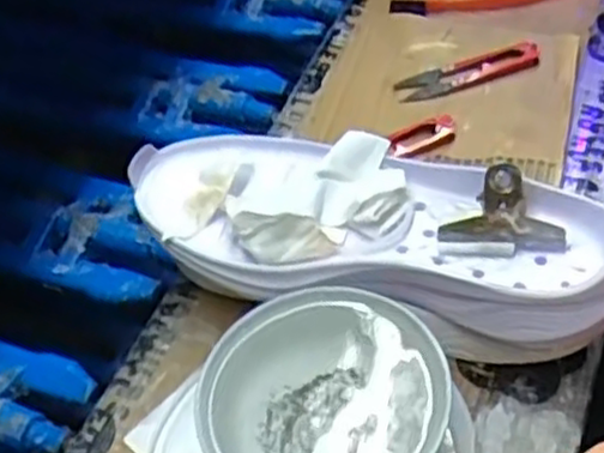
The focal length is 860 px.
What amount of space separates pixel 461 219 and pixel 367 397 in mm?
99

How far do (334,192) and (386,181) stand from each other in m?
0.028

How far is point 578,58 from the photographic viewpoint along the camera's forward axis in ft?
1.925

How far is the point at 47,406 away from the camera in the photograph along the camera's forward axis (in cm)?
50.4

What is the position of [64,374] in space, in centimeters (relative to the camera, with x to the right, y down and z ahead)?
(-14.0, 8.7, 51.2)

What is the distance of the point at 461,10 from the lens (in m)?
0.625

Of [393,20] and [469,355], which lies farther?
[393,20]

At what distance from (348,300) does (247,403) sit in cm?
6.8

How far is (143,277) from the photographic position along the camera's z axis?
548mm

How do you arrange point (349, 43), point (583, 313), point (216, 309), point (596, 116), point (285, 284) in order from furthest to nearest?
point (349, 43)
point (596, 116)
point (216, 309)
point (285, 284)
point (583, 313)

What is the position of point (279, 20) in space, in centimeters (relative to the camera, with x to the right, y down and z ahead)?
(-1.8, -17.5, 72.5)

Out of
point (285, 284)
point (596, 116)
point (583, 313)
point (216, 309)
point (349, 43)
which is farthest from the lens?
point (349, 43)

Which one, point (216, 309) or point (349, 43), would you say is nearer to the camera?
point (216, 309)

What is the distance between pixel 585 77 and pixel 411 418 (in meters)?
0.313

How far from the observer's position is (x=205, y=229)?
44.9cm

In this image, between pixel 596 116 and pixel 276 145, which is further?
pixel 596 116

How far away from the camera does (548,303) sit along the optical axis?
38.6 cm

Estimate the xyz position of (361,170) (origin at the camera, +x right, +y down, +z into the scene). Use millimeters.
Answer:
(32, -30, 453)

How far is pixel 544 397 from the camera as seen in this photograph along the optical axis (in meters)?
0.434

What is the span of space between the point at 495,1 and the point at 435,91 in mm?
115

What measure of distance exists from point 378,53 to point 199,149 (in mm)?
195

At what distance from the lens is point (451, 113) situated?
1.813 feet

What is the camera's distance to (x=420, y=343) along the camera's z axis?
39.4cm
